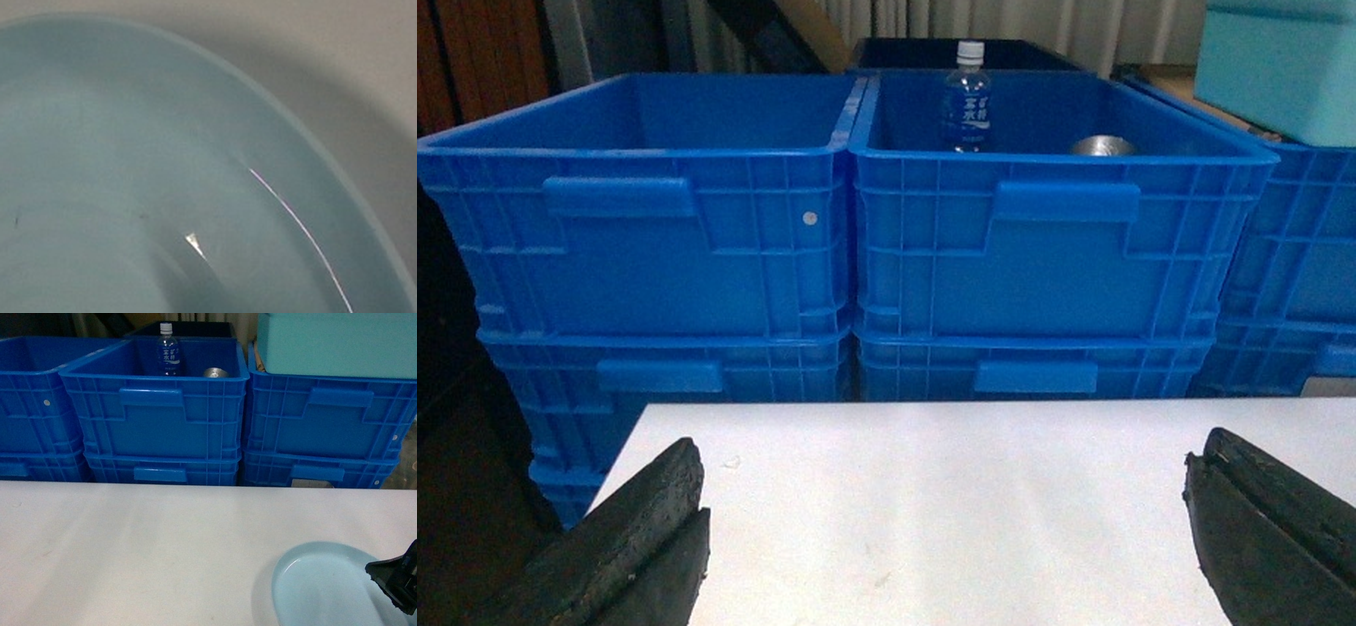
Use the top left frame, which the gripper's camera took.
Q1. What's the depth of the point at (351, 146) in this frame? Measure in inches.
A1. 4.9in

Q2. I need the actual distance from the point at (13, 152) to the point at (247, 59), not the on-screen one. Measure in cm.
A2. 6.4cm

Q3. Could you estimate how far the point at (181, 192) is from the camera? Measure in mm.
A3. 136mm

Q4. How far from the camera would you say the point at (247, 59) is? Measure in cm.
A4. 13.8cm

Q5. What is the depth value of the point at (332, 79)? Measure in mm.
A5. 129mm

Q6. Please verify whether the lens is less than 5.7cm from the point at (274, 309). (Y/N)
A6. N

